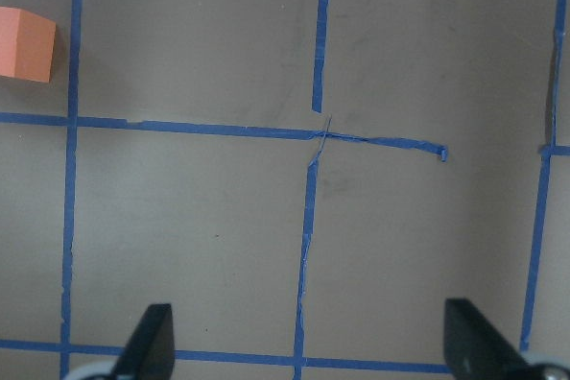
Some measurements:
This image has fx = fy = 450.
[request] Which one, up or down in the camera frame, makes the tool point straight at the orange block?
[reply] up
[request] What's the remaining forward stroke to the orange block in centimetres? No need to be exact. Write numbers in words.
[reply] twenty-three centimetres
[request] Is the orange block located at the right of the gripper, in this picture? Return a boolean.
[reply] false
